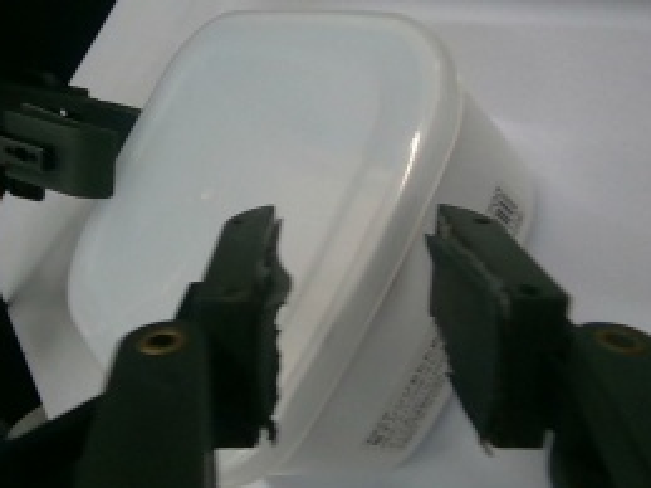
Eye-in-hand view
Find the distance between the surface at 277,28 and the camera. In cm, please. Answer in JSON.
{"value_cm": 15.2}
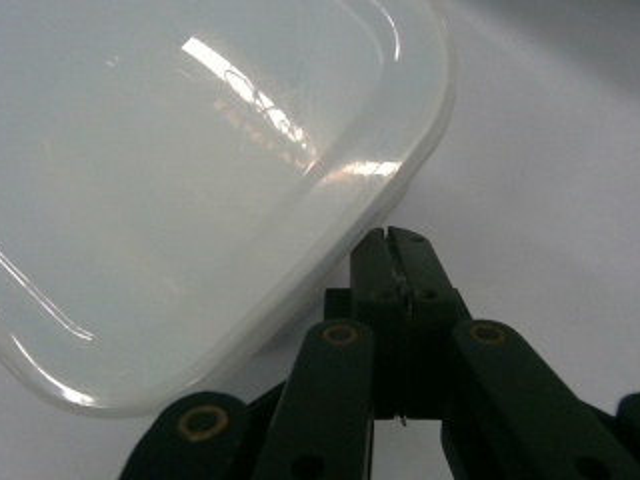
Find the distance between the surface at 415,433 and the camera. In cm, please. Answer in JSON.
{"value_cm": 13.7}
